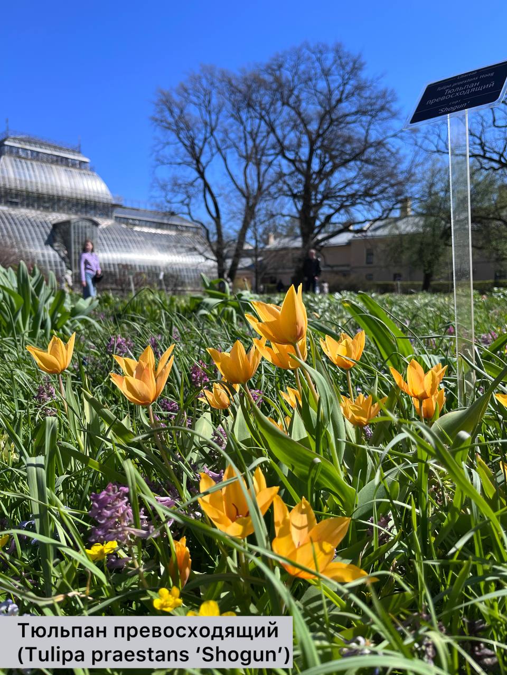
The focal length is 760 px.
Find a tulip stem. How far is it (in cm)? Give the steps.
Location: (165, 455)
Edge pixels: (148, 405), (182, 499)
Size in the image = √((182 − 148)² + (499 − 405)²) = 100 px
Actual size ≈ 7.9 cm
Distance from the camera = focal length × actual size ÷ size in the image = 760 × 7.9 ÷ 100 = 60.0 cm
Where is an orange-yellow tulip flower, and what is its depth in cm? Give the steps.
Location: (311, 542)
Edge pixels: (273, 504), (353, 580)
Size in the image = √((353 − 273)² + (580 − 504)²) = 110 px
Actual size ≈ 7.0 cm
Distance from the camera = focal length × actual size ÷ size in the image = 760 × 7.0 ÷ 110 = 48.4 cm
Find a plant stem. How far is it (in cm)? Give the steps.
Location: (307, 374)
Edge pixels: (296, 343), (316, 402)
Size in the image = √((316 − 296)² + (402 − 343)²) = 62 px
Actual size ≈ 5.5 cm
Distance from the camera = focal length × actual size ÷ size in the image = 760 × 5.5 ÷ 62 = 67.4 cm
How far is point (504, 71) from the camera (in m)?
0.84
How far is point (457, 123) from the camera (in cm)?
87.6
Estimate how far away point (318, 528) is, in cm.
49.9
